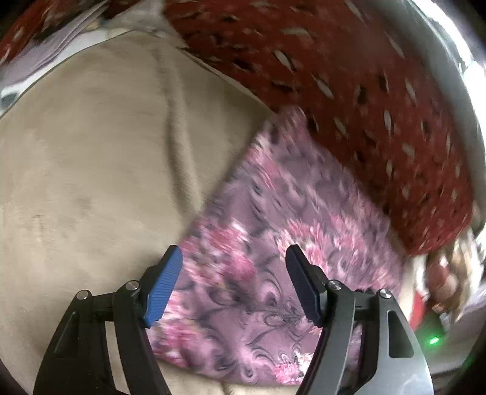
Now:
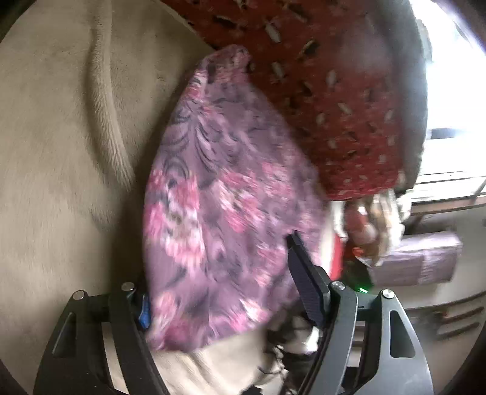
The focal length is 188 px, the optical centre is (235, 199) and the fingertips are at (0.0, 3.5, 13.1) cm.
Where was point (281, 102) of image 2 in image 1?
[351, 158]
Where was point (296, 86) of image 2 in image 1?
[360, 138]
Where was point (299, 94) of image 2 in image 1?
[365, 146]
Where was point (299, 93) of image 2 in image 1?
[365, 145]
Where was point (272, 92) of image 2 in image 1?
[341, 151]
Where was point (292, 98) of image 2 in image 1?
[360, 152]
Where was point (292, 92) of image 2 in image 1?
[357, 145]
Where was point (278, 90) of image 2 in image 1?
[346, 147]
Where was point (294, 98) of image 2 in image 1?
[361, 151]
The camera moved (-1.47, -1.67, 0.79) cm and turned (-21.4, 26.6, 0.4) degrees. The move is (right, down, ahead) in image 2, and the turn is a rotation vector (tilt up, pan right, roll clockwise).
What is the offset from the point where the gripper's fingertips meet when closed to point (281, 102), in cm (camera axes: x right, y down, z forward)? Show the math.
Same point in image 1: (351, 158)
Lens distortion: too large to triangulate
Depth ≈ 28.7 cm
Right of the camera ≈ 7.9 cm
Down from the camera ≈ -16.9 cm
Offset = (right, down, depth) − fingertips = (7.9, -16.9, 28.7) − (0.0, 3.5, 13.1) = (7.9, -20.4, 15.6) cm
Would the fingertips close on that exact spot? no
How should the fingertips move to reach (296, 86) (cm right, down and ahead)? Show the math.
Same point in image 1: (360, 138)
Lens distortion: too large to triangulate
Depth ≈ 24.8 cm
Right of the camera ≈ 9.8 cm
Down from the camera ≈ -18.1 cm
Offset = (right, down, depth) − fingertips = (9.8, -18.1, 24.8) − (0.0, 3.5, 13.1) = (9.8, -21.6, 11.7) cm
Would the fingertips close on that exact spot? no
